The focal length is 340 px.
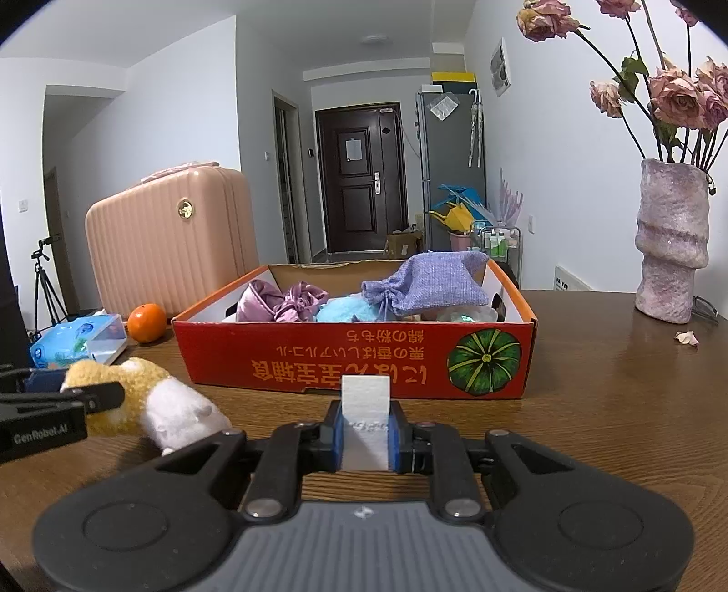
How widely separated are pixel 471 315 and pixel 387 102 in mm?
4664

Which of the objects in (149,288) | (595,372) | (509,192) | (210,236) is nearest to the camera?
(595,372)

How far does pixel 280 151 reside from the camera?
3.312 metres

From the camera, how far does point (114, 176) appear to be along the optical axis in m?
2.482

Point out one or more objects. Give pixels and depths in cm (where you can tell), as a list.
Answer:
- satin mauve cloth [278,303]
- white foam block [366,410]: 12.7 cm
- purple drawstring pouch [428,284]: 29.7 cm
- table [614,387]: 25.4 cm

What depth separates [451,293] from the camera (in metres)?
0.284

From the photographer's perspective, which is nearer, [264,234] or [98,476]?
[98,476]

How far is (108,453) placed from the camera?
0.709ft

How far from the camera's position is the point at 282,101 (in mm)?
3065

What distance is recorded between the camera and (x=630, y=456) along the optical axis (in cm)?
17.7

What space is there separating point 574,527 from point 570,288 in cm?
135.7

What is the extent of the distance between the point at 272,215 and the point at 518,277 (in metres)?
2.343

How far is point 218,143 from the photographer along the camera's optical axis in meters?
2.310

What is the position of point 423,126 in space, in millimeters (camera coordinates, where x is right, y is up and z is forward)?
(495, 1732, 2502)

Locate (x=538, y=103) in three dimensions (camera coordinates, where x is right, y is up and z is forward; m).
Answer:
(0.822, 1.070, 1.189)

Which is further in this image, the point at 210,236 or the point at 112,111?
the point at 112,111

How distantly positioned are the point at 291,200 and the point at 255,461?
12.891 ft

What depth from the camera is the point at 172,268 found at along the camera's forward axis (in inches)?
17.81
